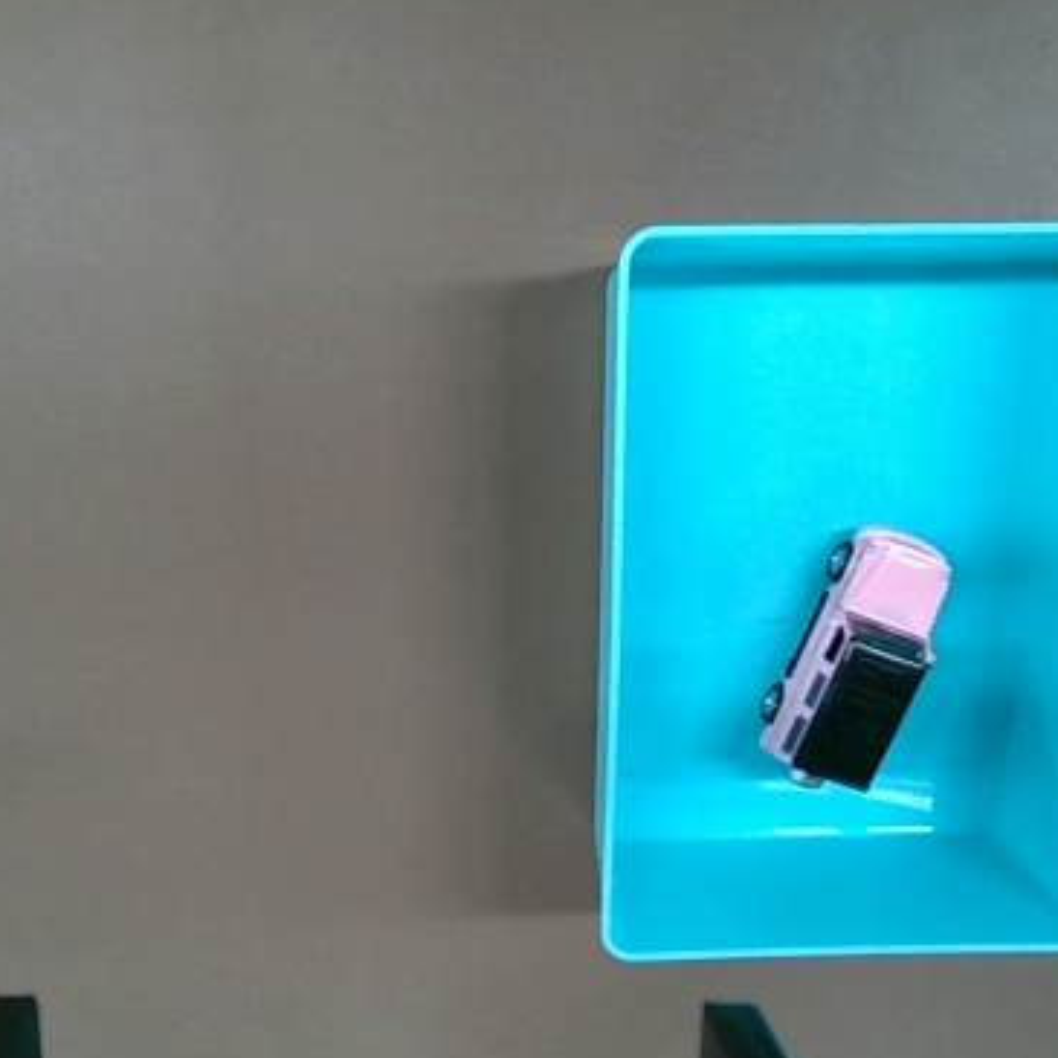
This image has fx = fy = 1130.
The breadth of the pink jeep toy at (859,665) is about 2.2 inches.
Measured along its longest side, the pink jeep toy at (859,665) is about 4.8 inches.
The depth of the turquoise bin at (986,389) is 20.5 inches.
